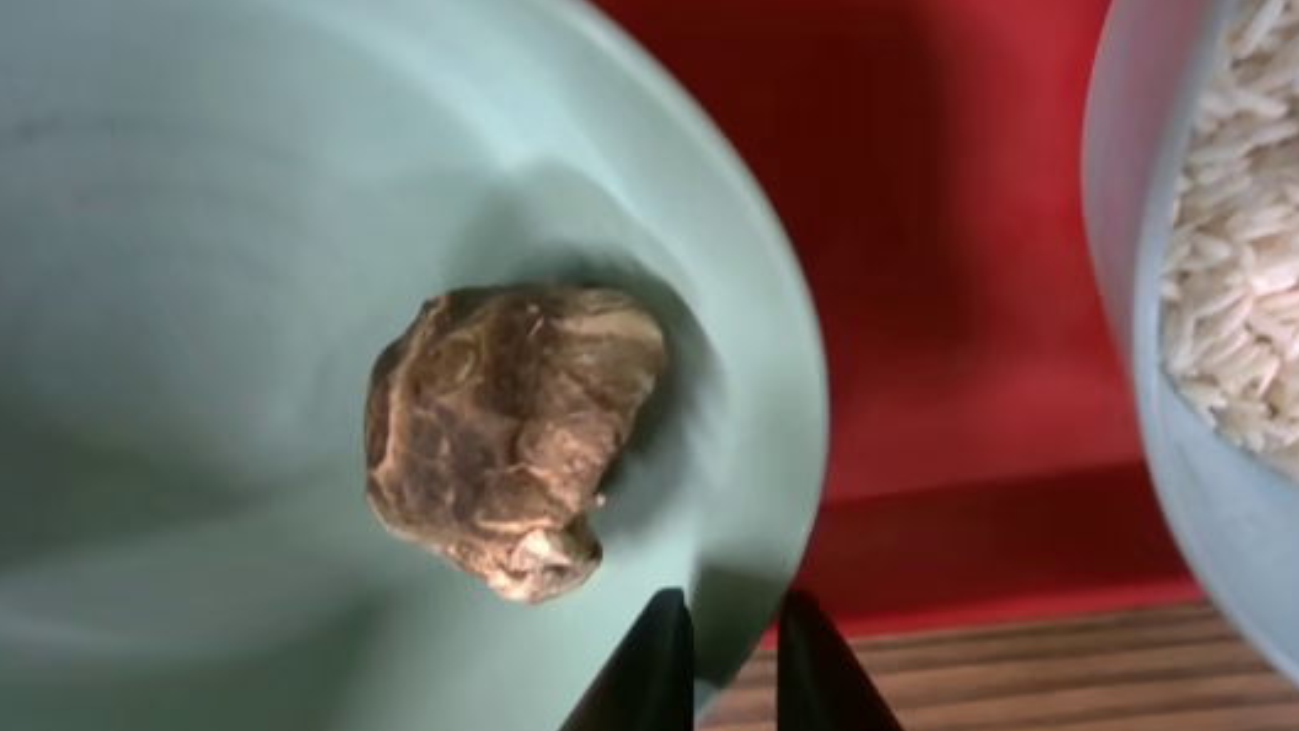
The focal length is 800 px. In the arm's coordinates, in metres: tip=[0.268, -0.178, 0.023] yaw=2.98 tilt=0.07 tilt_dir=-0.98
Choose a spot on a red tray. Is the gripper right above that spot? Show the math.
Red tray: pixel (874, 28)
Spot straight below the gripper: (733, 624)
Gap right in the picture ~ 0.016 m
Gap up in the picture ~ 0.066 m
Picture right, in the arm's axes = (cos(yaw), sin(yaw)) = (cos(2.98), sin(2.98)) = (-0.987, 0.161)
Picture up, in the arm's axes = (-sin(yaw), cos(yaw)) = (-0.161, -0.987)
Move = gap right * picture right + gap up * picture up = 0.016 * (-0.987, 0.161) + 0.066 * (-0.161, -0.987) = (-0.026, -0.063) m
Goal = tip + move = (0.268, -0.178) + (-0.026, -0.063) = (0.242, -0.241) m
Distance to move = sqrt((-0.026)**2 + (-0.063)**2) = 0.068 m
Lined up (within 0.02 m)? 0.068 >= 0.02, so no
